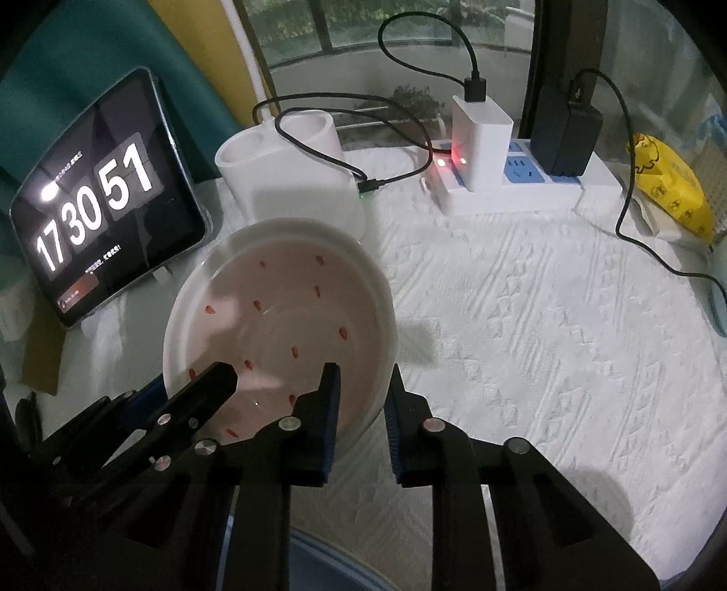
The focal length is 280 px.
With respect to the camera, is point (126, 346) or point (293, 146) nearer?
point (293, 146)

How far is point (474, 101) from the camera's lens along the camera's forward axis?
135 millimetres

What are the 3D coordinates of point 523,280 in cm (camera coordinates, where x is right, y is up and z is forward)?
(10.9, 1.1, 16.3)

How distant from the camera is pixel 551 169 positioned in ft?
0.541

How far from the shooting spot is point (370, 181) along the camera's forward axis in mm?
213

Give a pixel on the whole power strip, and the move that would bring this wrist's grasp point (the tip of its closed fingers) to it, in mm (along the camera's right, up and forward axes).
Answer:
[532,182], offset (129, 123, 40)

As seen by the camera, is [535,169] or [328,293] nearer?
[328,293]

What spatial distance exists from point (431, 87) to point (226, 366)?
162.6 centimetres

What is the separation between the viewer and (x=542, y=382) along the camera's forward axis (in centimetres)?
13.4

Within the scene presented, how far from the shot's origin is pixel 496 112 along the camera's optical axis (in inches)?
5.08

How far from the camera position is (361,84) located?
120.1cm

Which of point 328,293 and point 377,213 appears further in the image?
point 377,213

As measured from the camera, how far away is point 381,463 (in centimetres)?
13.1

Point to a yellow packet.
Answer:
(668, 191)

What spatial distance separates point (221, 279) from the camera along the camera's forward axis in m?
0.144

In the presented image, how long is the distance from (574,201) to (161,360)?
14.11 inches

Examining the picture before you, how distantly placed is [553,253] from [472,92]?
0.411ft

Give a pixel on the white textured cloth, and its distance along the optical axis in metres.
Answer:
[523, 328], 0.150 metres

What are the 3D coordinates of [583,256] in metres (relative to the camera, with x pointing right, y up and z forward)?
(0.170, 0.031, 0.162)

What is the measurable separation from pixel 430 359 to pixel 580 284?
125 mm

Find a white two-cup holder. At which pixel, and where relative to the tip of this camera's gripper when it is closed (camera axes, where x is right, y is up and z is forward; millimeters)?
(291, 177), offset (-48, 117, 45)
